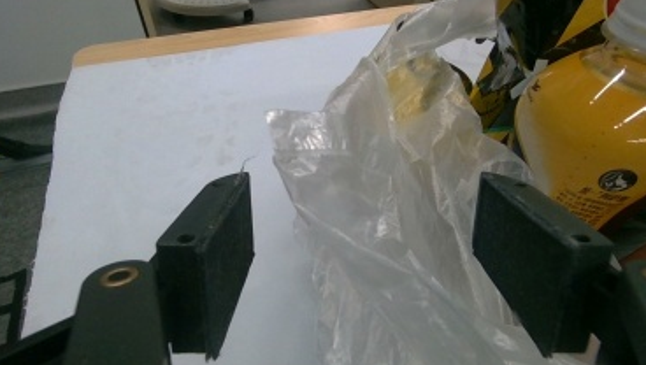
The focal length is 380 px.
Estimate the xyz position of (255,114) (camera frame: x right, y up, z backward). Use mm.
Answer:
(-59, 59, -332)

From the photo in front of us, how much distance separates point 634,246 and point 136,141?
0.353 metres

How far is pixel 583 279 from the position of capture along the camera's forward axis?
68 millimetres

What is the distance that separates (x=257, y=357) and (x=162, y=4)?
1882 millimetres

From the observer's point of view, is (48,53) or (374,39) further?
(48,53)

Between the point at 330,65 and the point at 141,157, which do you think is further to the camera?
the point at 330,65

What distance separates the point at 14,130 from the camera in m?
1.207

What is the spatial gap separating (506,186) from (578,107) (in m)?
0.060

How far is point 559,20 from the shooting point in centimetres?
16.5

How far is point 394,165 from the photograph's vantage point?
0.161 m

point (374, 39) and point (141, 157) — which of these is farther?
point (374, 39)

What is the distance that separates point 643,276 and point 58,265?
10.46 inches

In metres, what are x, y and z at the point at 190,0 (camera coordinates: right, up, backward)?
(-0.590, 0.809, -1.679)

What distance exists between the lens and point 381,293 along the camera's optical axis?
0.484 ft

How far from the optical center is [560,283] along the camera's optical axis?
70mm

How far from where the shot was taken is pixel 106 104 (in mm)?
334

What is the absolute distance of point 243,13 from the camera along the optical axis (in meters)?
1.832
